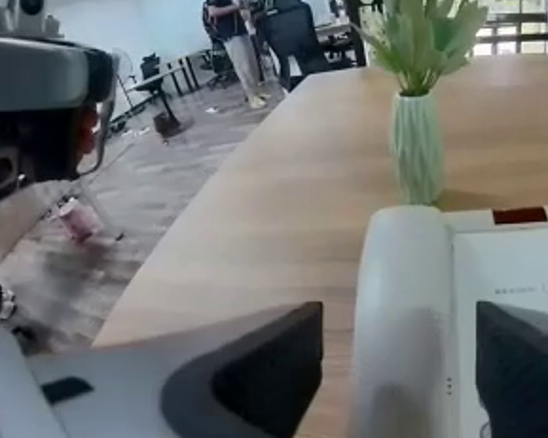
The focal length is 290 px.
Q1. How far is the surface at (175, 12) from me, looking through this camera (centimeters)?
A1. roughly 533.2 centimetres

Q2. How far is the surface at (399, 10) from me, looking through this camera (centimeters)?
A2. roughly 17.0 centimetres

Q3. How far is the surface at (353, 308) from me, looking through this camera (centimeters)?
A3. roughly 23.8 centimetres

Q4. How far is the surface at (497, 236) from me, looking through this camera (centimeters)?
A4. roughly 14.8 centimetres

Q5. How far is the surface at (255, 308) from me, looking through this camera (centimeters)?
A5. roughly 28.4 centimetres

